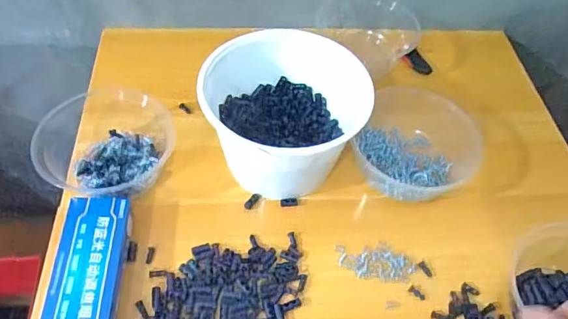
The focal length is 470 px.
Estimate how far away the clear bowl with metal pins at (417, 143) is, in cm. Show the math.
Edges: (351, 143), (483, 143)
Real size ~ 14.5 cm
Size in the image = 483 - 351 = 132 px
Distance from the camera = focal length * real size / size in the image = 470 * 14.5 / 132 = 51.6 cm
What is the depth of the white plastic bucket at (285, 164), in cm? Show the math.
Edges: (196, 95), (375, 95)
Real size ~ 19.0 cm
Size in the image = 375 - 196 = 179 px
Distance from the camera = focal length * real size / size in the image = 470 * 19.0 / 179 = 49.9 cm
